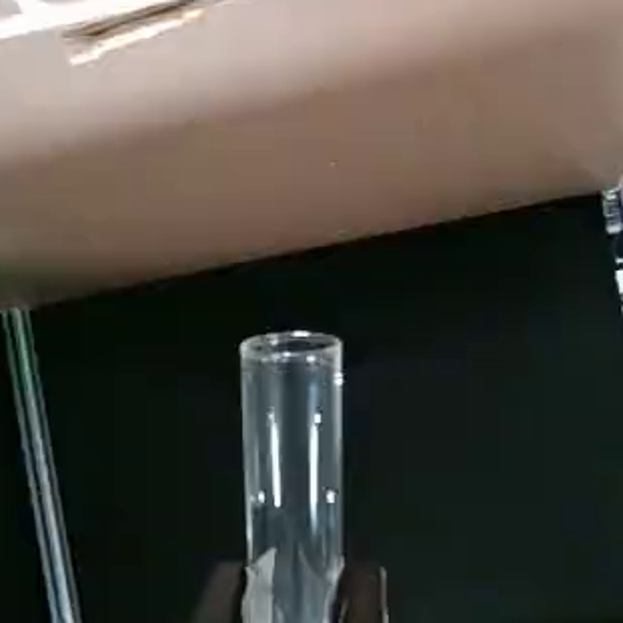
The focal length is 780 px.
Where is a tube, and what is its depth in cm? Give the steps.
Pixel: (291, 371)
Edge pixels: (251, 577), (337, 577)
Size in pixels = 337 − 251 = 86 px
True size ≈ 1.6 cm
Distance from the camera = focal length × true size ÷ size in pixels = 780 × 1.6 ÷ 86 = 14.5 cm
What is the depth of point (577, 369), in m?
1.340
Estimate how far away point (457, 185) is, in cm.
108.5
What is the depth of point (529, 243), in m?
1.358
